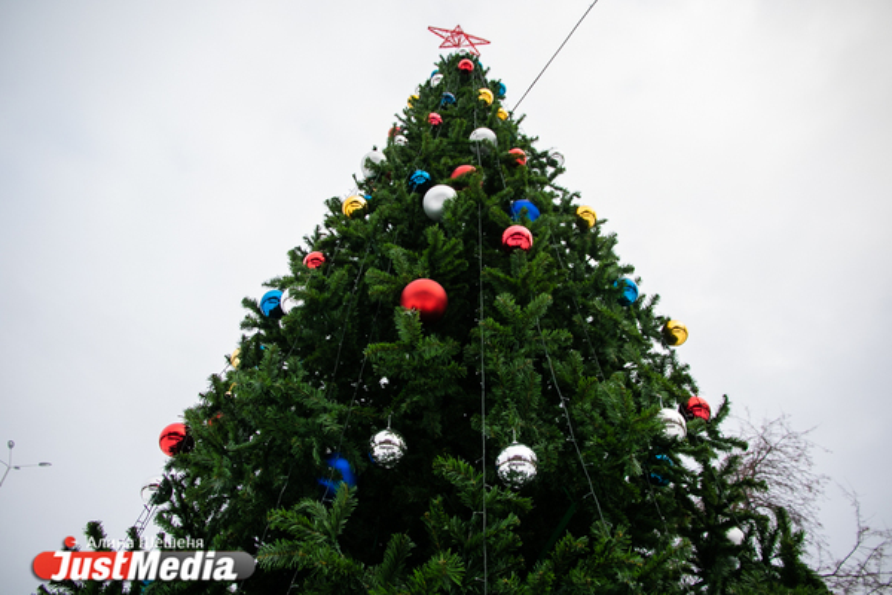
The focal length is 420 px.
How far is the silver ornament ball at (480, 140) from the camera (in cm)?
460.9
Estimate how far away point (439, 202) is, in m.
3.412
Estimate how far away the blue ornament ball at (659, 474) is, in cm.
261.7
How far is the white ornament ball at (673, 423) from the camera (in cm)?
242.4
